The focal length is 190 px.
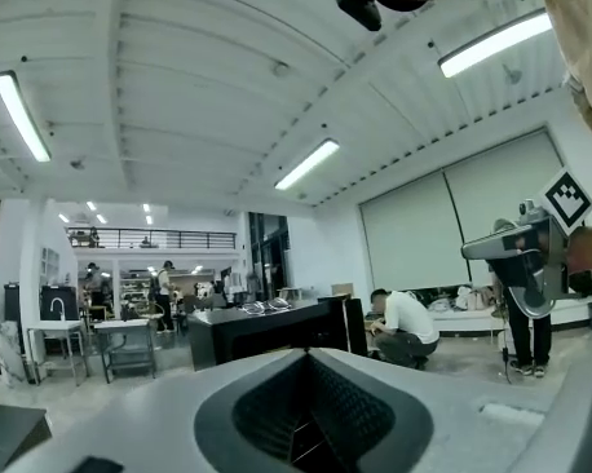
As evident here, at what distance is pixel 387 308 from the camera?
1.813 meters

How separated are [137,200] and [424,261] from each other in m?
5.071

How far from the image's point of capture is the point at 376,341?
1.801m

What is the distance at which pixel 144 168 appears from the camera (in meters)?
2.413

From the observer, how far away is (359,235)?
3.829m

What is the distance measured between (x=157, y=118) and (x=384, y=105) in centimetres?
252.8

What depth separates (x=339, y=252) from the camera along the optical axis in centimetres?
422.5

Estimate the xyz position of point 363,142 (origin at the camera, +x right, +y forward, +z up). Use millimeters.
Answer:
(965, 2596, 1374)

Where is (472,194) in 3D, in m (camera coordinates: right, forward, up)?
(2.683, 2.316, 0.692)

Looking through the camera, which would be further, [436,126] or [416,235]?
[416,235]

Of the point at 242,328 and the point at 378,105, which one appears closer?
the point at 242,328

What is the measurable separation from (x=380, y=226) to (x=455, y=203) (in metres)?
1.432

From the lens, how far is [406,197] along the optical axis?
3197mm

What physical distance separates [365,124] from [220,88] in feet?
5.648

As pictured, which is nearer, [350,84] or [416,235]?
[350,84]

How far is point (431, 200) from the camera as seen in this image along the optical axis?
285.5 centimetres

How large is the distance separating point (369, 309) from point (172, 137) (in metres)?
4.277

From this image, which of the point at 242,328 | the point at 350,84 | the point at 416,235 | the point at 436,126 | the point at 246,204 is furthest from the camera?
the point at 246,204

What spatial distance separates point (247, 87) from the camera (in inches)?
63.74

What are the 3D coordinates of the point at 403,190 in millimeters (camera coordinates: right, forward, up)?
(1963, 3240, 866)

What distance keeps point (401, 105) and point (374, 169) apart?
59.11 inches

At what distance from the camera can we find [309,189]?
3870mm

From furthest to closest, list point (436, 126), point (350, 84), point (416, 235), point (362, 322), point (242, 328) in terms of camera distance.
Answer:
point (416, 235), point (436, 126), point (350, 84), point (362, 322), point (242, 328)
